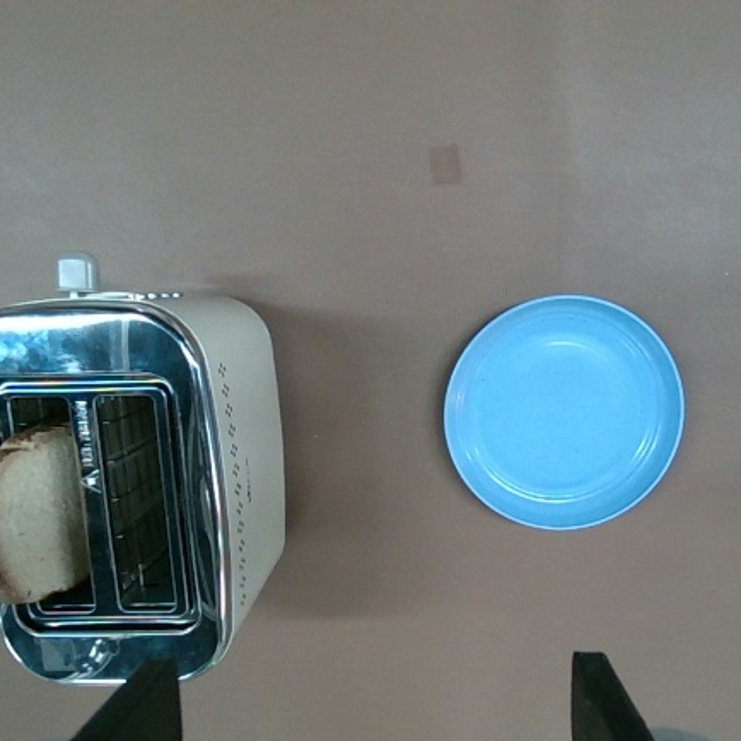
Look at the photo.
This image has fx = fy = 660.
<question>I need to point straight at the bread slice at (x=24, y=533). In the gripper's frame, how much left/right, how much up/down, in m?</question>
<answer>left 0.220 and down 0.024</answer>
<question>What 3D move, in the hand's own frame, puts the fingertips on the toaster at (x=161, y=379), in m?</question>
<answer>left 0.143, up 0.064 and forward 0.228</answer>
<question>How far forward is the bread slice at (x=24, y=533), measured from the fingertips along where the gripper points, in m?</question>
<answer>0.213</answer>
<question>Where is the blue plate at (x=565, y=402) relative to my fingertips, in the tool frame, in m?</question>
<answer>right 0.132, up 0.040 and forward 0.403</answer>
